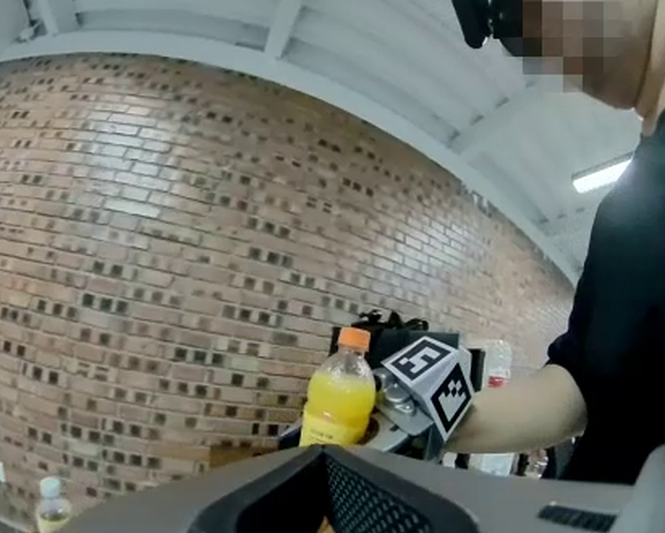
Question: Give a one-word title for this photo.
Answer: Handover

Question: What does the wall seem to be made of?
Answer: Bricks

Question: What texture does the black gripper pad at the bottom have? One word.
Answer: Bumpy

Question: how far away is the surface at 494,127 from the bottle at pixel 337,400
Reply in plain English.
Answer: In the real scene, the bottle at pixel 337,400 and the surface at 494,127 are separated by 86.4 inches, point to point.

